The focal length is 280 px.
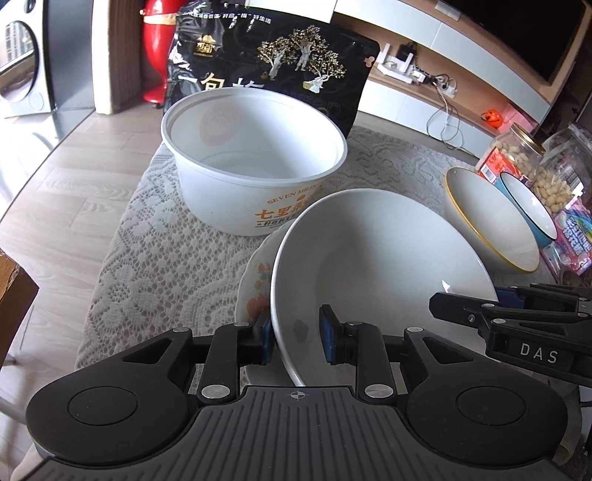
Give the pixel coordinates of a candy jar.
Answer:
(554, 185)

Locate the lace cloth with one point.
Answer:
[155,252]

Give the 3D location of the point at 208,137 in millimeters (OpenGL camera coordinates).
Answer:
(-87, 104, -248)

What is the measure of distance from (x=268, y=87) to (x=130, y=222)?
0.672 feet

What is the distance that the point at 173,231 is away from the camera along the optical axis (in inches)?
8.37

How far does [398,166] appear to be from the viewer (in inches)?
14.89

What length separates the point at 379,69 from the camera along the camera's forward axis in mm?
1488

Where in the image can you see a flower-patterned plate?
[255, 281]

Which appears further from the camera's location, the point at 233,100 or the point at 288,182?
the point at 233,100

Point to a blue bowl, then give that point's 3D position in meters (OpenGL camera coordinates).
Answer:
(529,207), at (0.401, 0.062, -0.347)

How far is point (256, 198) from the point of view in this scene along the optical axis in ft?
0.585

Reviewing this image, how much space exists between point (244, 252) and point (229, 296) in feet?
0.139

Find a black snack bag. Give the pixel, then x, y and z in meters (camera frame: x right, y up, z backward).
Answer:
[274,63], at (-0.024, 0.196, -0.254)

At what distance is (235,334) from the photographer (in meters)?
0.090

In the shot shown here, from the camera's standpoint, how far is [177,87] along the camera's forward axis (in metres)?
0.276

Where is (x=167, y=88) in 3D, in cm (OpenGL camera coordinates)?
(-16.3, 19.7, -28.2)

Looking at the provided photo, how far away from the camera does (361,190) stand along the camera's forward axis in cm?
17.0

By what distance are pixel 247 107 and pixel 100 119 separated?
1206mm

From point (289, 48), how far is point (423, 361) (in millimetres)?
303

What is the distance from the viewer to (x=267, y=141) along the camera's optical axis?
27.8 cm

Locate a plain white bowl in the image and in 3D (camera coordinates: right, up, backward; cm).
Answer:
(377,259), at (5.7, -1.1, -18.9)

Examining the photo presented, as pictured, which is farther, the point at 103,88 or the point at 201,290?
the point at 103,88

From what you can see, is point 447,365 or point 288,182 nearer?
point 447,365
